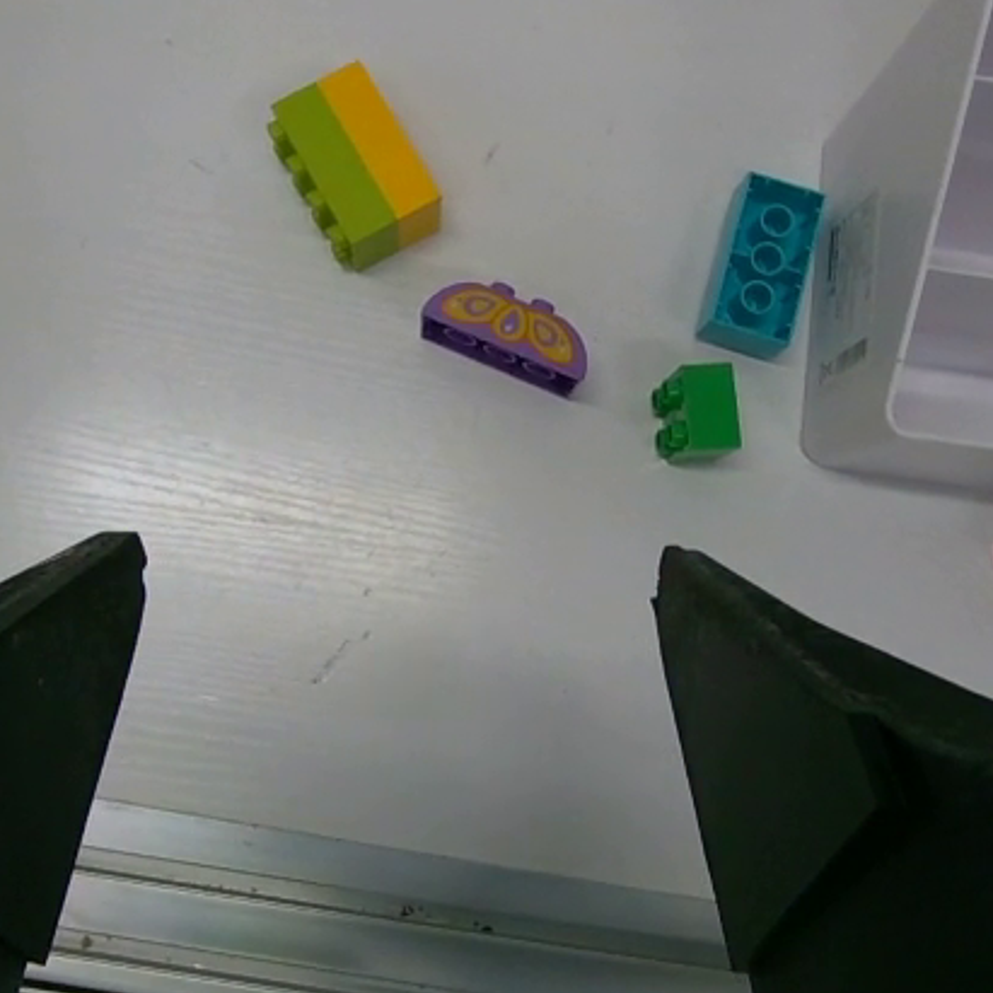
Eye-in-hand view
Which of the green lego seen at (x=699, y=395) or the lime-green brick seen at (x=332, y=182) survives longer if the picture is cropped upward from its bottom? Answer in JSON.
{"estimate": "the lime-green brick"}

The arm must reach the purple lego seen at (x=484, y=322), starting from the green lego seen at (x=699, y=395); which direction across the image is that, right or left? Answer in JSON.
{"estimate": "left"}

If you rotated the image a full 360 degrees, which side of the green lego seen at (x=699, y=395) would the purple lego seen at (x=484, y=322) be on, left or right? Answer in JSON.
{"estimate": "left"}

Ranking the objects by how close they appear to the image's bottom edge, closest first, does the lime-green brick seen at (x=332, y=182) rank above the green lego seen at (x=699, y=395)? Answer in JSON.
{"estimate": "no"}

